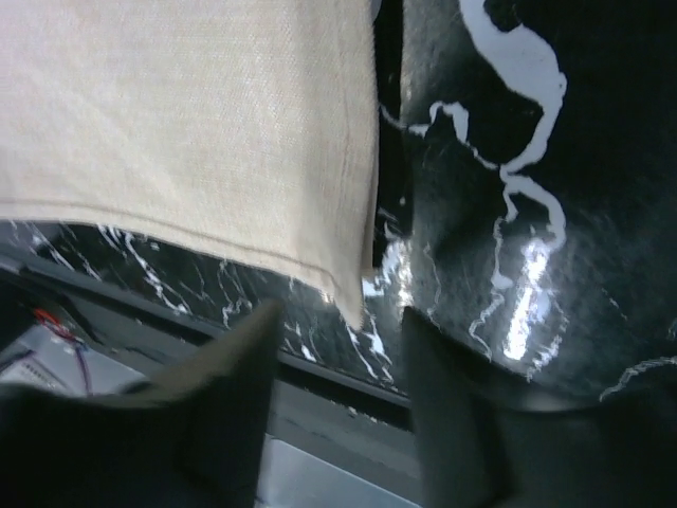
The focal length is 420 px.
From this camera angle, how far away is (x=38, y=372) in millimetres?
799

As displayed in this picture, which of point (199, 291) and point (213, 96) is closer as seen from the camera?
point (213, 96)

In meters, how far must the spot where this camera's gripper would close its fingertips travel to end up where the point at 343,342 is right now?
0.070

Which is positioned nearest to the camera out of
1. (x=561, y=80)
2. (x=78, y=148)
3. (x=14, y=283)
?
(x=561, y=80)

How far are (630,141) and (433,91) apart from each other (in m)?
0.048

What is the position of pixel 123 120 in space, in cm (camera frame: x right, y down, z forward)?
(-8.9, -5.6, 16.6)

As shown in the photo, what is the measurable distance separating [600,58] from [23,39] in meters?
0.198

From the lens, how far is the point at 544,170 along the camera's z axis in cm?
10.8

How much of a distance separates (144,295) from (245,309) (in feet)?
0.351

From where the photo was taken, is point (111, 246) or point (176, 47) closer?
point (176, 47)

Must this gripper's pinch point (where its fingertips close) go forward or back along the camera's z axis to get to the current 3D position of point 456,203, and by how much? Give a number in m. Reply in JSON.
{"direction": "back", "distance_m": 0.022}

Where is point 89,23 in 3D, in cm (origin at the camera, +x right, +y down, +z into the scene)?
(-8.6, -8.0, 14.0)

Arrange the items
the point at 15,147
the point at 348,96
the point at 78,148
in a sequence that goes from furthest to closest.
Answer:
the point at 15,147, the point at 78,148, the point at 348,96

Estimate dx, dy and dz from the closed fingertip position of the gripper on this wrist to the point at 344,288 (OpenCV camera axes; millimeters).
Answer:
(2, -8, 15)

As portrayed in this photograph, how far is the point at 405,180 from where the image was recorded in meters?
0.129

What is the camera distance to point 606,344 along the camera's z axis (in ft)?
0.451

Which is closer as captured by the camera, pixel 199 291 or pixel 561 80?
pixel 561 80

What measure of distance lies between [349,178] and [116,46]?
0.306 ft

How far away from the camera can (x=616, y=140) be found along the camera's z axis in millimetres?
95

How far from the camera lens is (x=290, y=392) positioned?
0.966ft

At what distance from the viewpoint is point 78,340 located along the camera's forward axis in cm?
48.3

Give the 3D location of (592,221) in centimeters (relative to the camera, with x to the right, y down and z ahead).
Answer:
(6.8, -1.0, 11.1)

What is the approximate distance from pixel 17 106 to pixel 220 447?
207 mm

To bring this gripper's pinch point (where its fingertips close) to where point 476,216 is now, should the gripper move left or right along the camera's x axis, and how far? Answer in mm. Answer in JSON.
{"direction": "right", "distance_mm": 43}

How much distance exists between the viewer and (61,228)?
286 mm

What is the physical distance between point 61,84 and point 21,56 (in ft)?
0.065

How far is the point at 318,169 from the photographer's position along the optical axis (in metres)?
0.137
